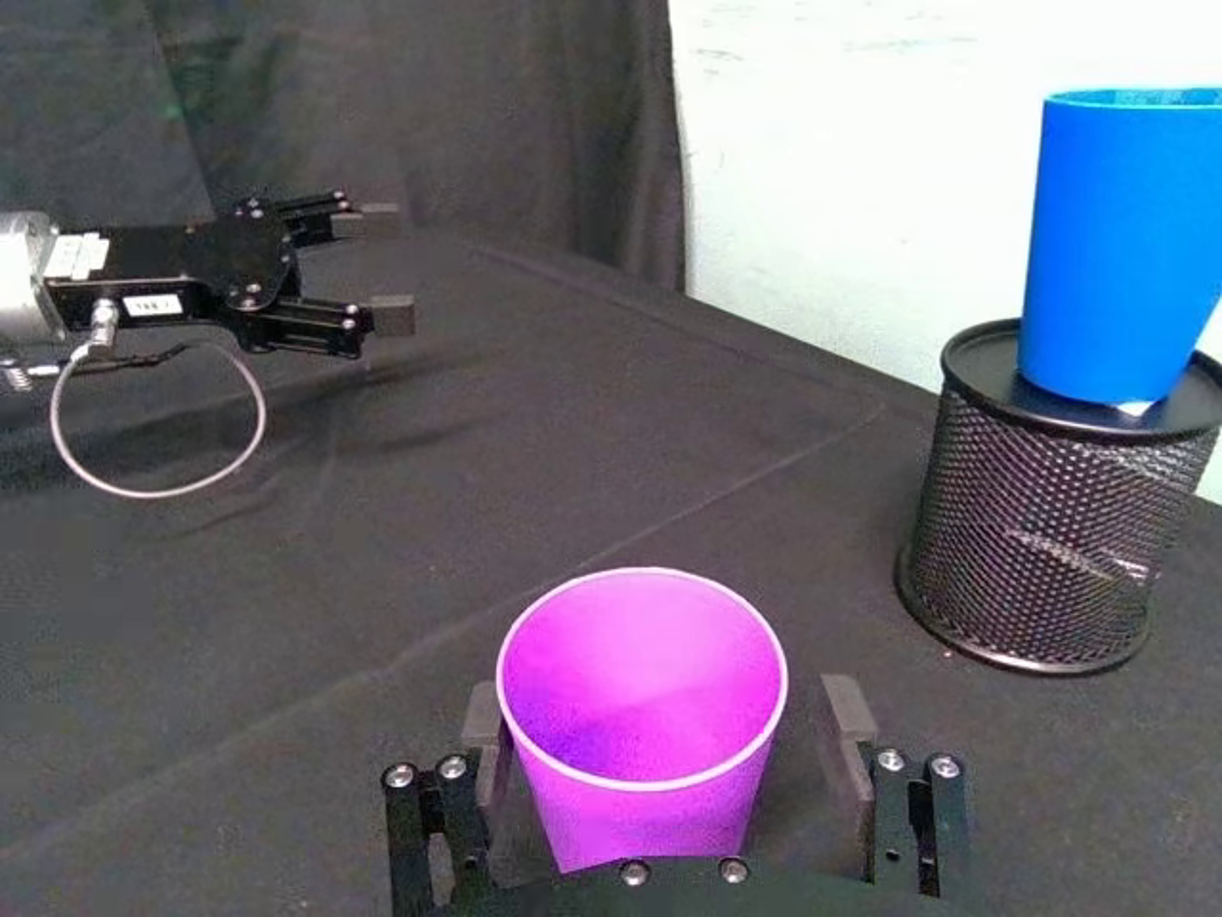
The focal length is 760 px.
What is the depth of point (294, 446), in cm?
42.1
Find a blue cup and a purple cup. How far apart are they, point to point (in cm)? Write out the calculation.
Blue cup: pixel (1127, 228), depth ~ 19.5 cm
Purple cup: pixel (642, 677), depth ~ 20.9 cm
Gap in the image plane ~ 17.5 cm
Depth gap = 20.9 - 19.5 = 1.4 cm
Total distance = sqrt(gap in the image plane**2 + depth gap**2) = sqrt(17.5**2 + 1.4**2) = 17.6 cm
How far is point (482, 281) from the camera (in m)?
0.653
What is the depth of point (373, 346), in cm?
53.9
